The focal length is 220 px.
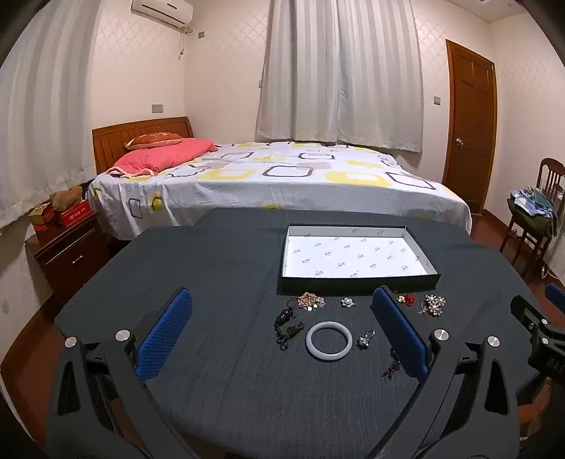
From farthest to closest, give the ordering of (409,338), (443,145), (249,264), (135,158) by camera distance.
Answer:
(443,145) > (135,158) > (249,264) > (409,338)

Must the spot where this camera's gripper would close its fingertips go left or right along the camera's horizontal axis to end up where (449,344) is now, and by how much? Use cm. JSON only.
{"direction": "right", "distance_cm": 6.2}

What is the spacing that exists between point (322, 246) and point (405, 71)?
211.0cm

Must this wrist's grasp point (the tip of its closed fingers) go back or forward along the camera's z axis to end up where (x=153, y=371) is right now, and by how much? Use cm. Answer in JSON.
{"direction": "back", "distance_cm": 6.9}

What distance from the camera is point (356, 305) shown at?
348mm

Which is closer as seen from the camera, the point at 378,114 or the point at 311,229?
the point at 311,229

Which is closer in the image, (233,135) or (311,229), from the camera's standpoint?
(311,229)

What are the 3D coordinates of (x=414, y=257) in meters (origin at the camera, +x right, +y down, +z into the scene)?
(0.320, 0.072, 0.457)

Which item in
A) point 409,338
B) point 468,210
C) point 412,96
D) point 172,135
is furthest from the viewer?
point 412,96

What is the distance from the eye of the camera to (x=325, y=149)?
5.594 ft

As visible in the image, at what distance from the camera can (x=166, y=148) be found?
1275 millimetres

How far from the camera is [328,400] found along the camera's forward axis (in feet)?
0.67

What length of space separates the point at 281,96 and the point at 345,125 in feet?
2.21

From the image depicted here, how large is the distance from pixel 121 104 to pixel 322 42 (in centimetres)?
186.1

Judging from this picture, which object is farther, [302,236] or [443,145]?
[443,145]

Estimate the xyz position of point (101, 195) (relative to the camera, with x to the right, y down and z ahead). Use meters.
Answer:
(-1.060, -0.194, 0.935)

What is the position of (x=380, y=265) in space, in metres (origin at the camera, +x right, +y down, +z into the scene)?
(0.215, 0.081, 0.442)

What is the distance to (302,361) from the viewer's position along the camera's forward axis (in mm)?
261

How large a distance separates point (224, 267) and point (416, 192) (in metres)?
0.70

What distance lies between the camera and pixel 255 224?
640mm

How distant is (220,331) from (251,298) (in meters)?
0.09

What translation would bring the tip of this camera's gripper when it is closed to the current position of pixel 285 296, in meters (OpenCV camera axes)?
(0.005, 0.087, 0.246)

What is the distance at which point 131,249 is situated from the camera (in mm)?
505

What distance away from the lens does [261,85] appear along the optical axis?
182.7 centimetres

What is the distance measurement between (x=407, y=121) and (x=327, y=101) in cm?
81.2

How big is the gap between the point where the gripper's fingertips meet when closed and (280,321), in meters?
0.22

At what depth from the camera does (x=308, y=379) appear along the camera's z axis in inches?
9.21
